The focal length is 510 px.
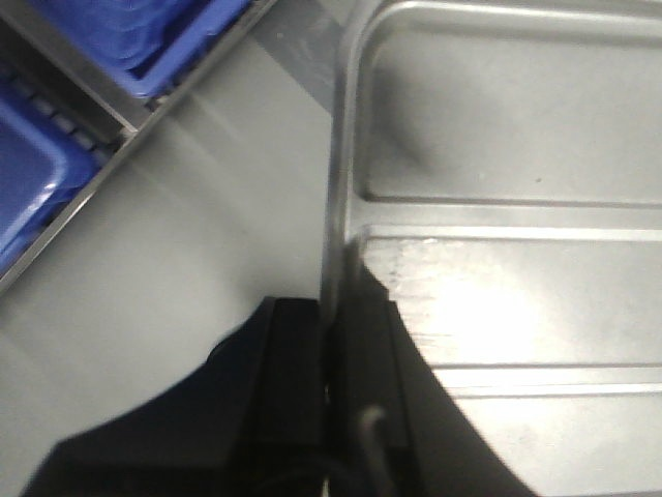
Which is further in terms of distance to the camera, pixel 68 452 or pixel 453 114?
pixel 453 114

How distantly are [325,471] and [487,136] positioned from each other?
8.7 cm

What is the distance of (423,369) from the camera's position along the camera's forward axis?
8.6 cm

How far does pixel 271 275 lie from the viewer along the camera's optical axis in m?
1.06

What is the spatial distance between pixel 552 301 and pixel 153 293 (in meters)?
0.95

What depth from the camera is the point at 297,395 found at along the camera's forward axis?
0.268ft

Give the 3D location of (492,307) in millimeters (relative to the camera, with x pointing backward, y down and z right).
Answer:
(-138, 22, 47)

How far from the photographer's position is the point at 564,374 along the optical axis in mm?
146

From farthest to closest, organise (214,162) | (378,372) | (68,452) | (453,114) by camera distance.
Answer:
(214,162) → (453,114) → (378,372) → (68,452)

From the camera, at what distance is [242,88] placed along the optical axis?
917 mm

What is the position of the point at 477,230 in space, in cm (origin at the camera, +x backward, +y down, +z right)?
(-13.2, 0.1, 4.1)

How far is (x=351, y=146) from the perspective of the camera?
123mm

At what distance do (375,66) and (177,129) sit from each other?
84.4 centimetres

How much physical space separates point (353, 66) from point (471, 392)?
0.309 ft

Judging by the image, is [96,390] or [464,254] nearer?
[464,254]

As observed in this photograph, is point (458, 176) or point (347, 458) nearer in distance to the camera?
point (347, 458)

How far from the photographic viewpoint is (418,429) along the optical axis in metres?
0.07

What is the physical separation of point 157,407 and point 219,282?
39.42 inches

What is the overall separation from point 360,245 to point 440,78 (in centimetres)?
4.5

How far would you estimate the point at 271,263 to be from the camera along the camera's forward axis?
1.04 metres

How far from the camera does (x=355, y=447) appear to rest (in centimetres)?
7.0

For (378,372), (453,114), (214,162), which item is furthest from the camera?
(214,162)

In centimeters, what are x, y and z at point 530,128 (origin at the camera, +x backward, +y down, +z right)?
(-12.6, -2.4, 5.2)
